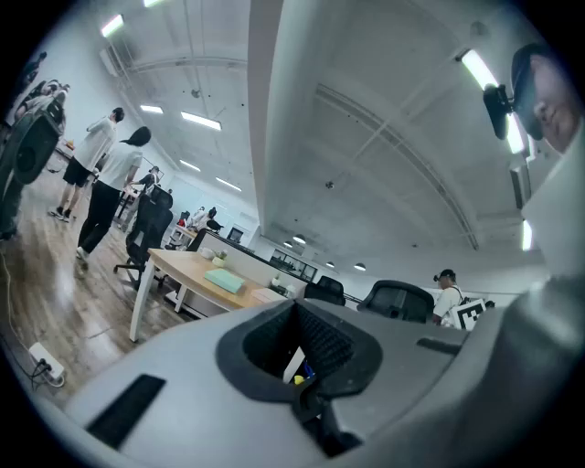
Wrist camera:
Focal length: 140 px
Say the depth of the surface at (261, 273). Roughly is fine.
Around 150 centimeters.
Which of these two is further from the camera: the surface at (211, 152), the surface at (234, 127)?
The surface at (211, 152) is further away.
Given the surface at (239, 136) and the surface at (271, 121), return the one farther from the camera.
Probably the surface at (239, 136).
I want to know how far the surface at (200, 239) is from the camera. Roughly is fine.
Roughly 147 centimeters.
Is the camera more than 96 centimeters away from the surface at (375, 138)? True or false?
True.
Distance from the surface at (375, 138) to the surface at (239, 136)? Roughly is fine.
Estimated: 320 centimeters.
